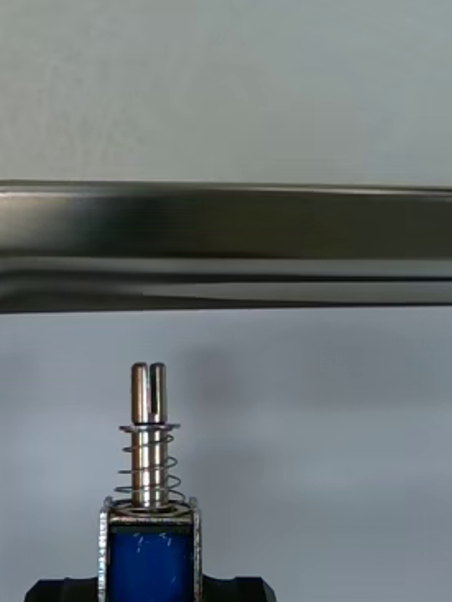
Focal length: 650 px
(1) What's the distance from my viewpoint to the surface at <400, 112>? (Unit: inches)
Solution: 5 in
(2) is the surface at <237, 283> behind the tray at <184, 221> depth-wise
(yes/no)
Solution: yes
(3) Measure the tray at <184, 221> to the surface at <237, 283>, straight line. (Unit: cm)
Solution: 3 cm
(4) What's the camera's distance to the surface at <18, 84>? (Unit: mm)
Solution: 121 mm
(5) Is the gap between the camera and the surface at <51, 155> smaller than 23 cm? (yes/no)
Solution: yes
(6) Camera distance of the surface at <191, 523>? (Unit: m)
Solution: 0.10 m
